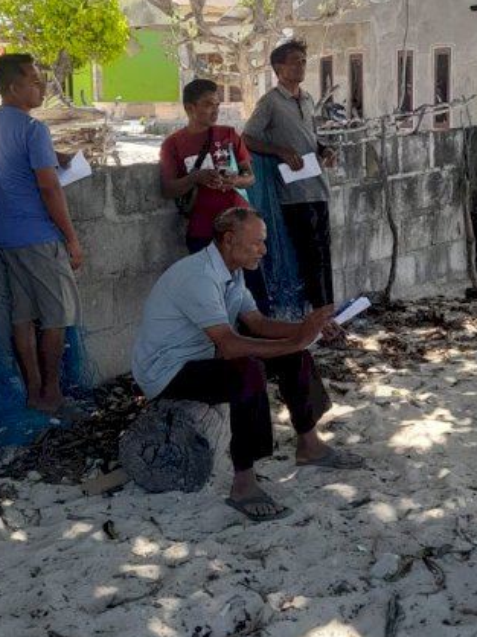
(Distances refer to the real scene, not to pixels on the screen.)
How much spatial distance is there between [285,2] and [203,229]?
11482mm

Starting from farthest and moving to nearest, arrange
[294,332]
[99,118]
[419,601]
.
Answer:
[99,118] → [294,332] → [419,601]

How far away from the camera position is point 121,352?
6.17 meters

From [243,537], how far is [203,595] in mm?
493

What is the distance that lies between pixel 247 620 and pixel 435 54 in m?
16.7

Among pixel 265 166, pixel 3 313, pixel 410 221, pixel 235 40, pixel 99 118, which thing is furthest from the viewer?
pixel 235 40

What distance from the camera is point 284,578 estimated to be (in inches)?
154

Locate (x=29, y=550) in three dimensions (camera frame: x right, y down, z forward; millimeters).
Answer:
(-824, 912, 4186)

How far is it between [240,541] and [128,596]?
1.90 feet

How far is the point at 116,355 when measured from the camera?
6144mm

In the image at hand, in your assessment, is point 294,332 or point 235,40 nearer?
point 294,332

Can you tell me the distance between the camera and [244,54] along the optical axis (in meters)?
16.7

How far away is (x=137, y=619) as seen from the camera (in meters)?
3.65

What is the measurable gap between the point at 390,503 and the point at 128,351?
7.31 ft

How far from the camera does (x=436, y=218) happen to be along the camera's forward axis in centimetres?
820

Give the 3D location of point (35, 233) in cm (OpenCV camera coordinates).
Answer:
(-103, -44, 520)

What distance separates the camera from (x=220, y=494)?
15.3 ft

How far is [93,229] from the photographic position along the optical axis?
5.87m

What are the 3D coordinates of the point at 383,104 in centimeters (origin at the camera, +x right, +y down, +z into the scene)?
(290, -429, 1994)

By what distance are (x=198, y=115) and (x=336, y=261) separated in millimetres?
2015

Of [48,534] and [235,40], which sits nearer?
[48,534]

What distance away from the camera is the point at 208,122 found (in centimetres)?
586

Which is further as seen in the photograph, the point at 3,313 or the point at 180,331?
the point at 3,313
